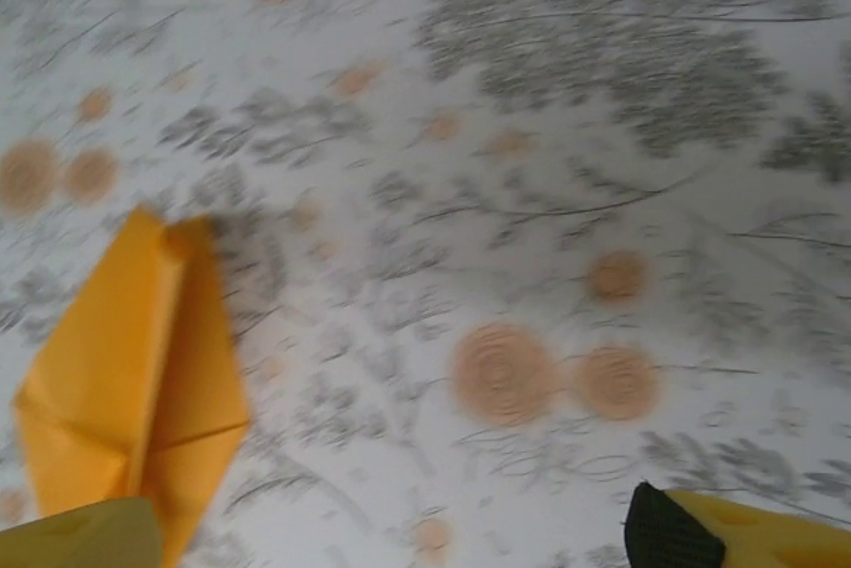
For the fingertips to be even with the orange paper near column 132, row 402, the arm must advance one hundred twenty-three millimetres.
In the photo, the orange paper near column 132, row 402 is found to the left of the gripper.
